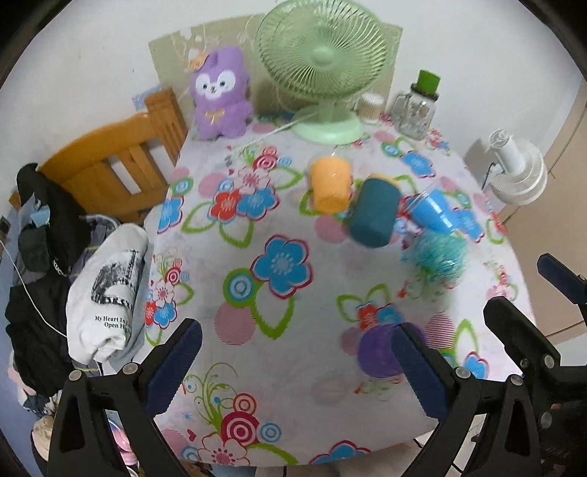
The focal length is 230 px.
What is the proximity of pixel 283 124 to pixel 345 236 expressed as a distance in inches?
13.38

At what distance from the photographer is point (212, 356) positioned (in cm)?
25.5

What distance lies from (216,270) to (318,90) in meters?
0.339

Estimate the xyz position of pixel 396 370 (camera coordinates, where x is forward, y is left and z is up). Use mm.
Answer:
(181, -103, -128)

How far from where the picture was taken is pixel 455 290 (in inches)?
11.40

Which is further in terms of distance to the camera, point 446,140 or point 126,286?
point 446,140

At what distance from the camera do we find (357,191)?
0.392 meters

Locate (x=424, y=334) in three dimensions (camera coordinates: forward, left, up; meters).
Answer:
(0.260, -0.184, -0.131)

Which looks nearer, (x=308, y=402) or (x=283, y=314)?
(x=308, y=402)

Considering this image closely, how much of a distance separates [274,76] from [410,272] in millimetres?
394

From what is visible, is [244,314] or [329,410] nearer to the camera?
[329,410]

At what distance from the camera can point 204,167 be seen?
437 mm

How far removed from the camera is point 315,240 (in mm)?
341

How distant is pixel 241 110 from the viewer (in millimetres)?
442

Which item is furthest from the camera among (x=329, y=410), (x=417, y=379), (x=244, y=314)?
(x=244, y=314)

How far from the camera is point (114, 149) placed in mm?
472

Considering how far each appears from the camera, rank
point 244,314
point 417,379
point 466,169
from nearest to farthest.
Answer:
point 417,379 < point 244,314 < point 466,169

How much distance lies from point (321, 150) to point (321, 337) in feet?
1.185

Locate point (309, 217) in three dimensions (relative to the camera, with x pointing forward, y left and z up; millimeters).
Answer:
(362, -25, 33)

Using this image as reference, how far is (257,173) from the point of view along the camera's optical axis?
0.420m

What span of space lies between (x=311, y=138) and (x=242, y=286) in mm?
347

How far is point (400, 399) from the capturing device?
217 millimetres

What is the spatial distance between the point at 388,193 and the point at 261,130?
0.343 m
